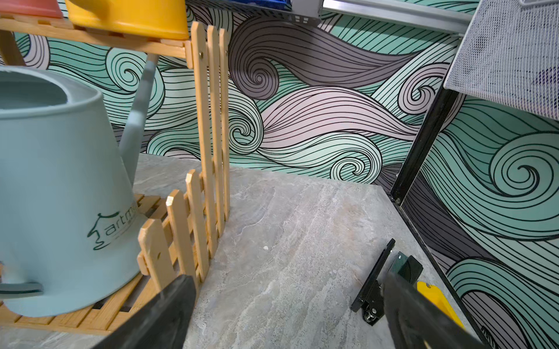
<question>Estimate the sideways and vertical offset of the yellow watering can located at (x=150, y=18) from the gripper's line of sight. (Unit: inches)</question>
<answer>4.5 inches to the left and 4.8 inches up, then it's aligned.</answer>
<question>How much does the wrist need to advance for the fingertips to be even with the yellow watering can located at (x=150, y=18)? (Unit: inches)</question>
<answer>5.4 inches forward.</answer>
